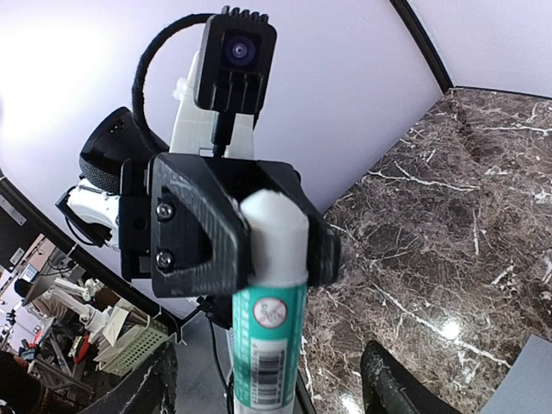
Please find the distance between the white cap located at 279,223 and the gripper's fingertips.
About 5.0 centimetres
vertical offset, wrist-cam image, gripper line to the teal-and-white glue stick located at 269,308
Up by 2.5 centimetres
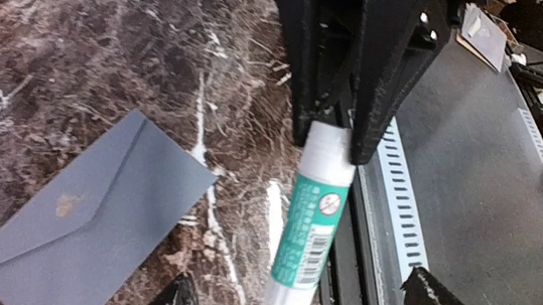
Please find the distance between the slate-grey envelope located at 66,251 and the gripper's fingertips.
About 23.2 centimetres
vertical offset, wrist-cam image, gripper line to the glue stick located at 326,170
Up by 0.8 centimetres
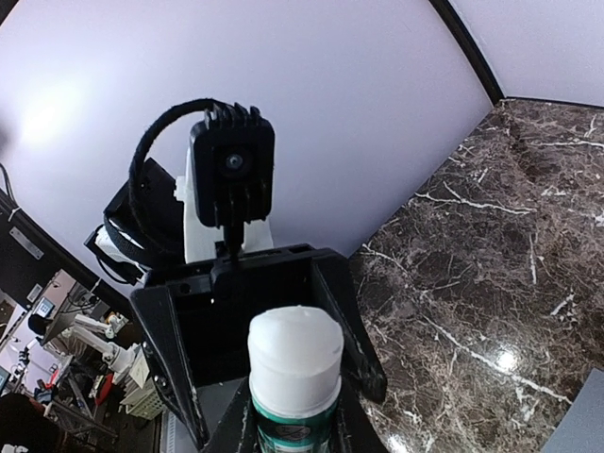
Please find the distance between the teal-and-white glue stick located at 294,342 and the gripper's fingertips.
About 4.2 centimetres
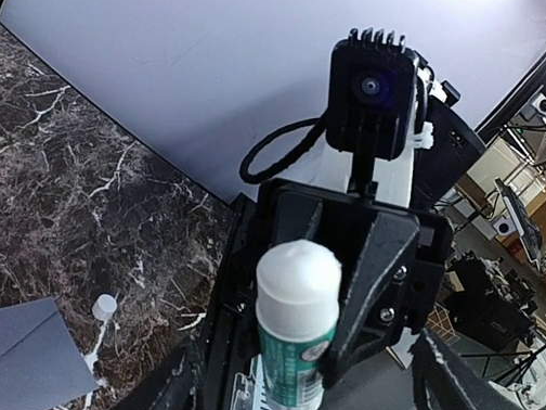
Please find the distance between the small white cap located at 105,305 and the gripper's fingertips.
About 34.8 centimetres
